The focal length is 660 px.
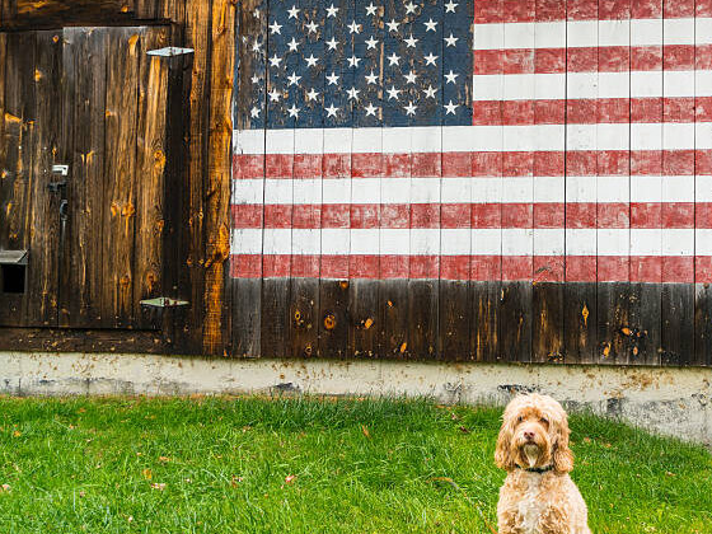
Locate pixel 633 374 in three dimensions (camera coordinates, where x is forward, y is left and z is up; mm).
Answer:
(5125, -2174, -841)

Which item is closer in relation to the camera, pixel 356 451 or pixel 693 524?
pixel 693 524

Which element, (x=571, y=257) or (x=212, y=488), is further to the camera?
(x=571, y=257)

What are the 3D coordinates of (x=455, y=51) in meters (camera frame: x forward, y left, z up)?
(5.28, -0.80, 1.73)

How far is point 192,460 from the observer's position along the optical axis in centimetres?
383

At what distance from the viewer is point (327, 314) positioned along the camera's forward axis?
17.6ft

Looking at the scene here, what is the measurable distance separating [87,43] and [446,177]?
3.24m

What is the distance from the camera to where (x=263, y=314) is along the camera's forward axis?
5.42 m

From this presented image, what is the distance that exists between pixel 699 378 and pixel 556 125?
2.26 meters

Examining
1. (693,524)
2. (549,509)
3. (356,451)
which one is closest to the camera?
(549,509)

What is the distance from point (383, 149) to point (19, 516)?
11.7 feet

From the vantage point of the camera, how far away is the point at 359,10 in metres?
5.39

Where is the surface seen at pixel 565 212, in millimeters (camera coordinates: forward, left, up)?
(5151, -1643, 424)

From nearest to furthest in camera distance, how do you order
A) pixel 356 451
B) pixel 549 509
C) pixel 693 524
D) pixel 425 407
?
pixel 549 509, pixel 693 524, pixel 356 451, pixel 425 407

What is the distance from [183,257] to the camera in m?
5.47

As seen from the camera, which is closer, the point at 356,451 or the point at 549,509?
the point at 549,509

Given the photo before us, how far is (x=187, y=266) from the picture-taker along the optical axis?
5470 millimetres

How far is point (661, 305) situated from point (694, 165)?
1110 millimetres

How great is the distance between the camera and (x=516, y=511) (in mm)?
2410

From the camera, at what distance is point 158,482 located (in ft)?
11.7

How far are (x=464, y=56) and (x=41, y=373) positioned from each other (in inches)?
172

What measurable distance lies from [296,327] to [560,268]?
215cm

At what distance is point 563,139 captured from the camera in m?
5.17
